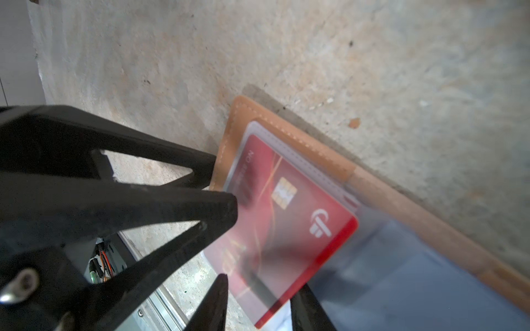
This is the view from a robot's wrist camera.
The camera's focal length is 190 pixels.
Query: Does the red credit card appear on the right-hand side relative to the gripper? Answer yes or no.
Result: Yes.
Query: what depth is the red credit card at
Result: 8.0 cm.
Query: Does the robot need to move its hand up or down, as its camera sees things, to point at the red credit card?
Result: Up.
